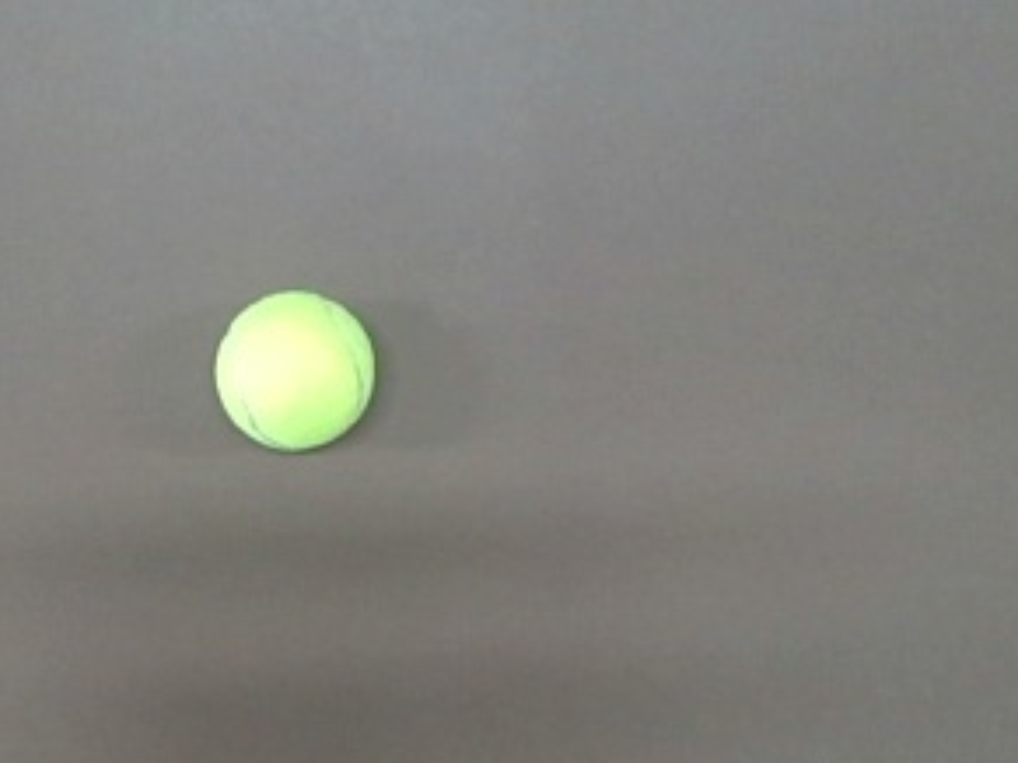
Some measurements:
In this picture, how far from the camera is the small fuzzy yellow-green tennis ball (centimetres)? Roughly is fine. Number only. 55
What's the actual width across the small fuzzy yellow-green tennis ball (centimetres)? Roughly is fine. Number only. 7
